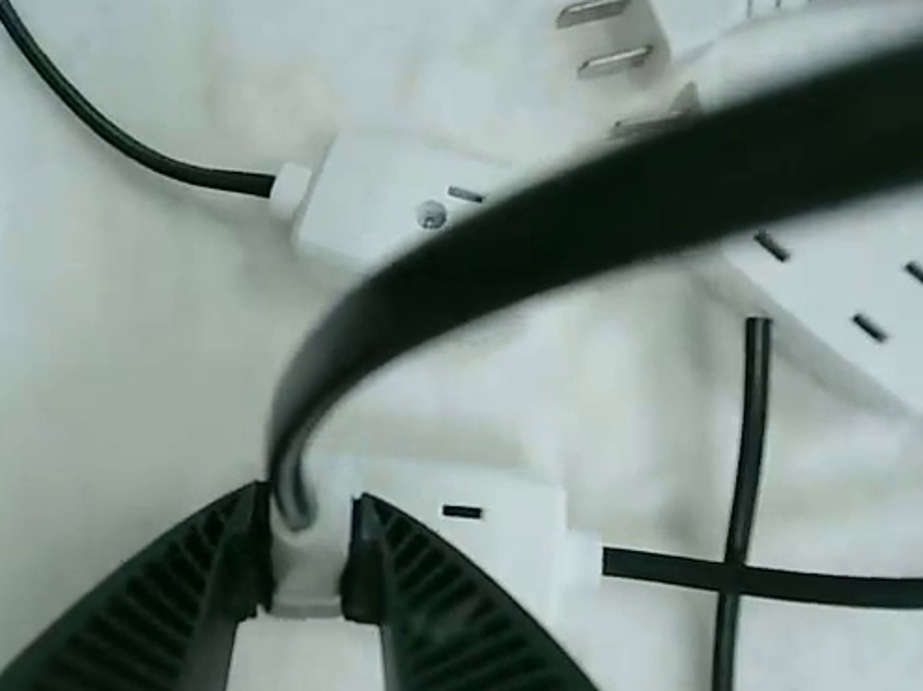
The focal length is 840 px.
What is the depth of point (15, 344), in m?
0.185
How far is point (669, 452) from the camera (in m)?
0.174
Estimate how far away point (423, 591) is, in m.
0.109
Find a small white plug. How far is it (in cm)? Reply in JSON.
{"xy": [671, 12], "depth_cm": 18.7}
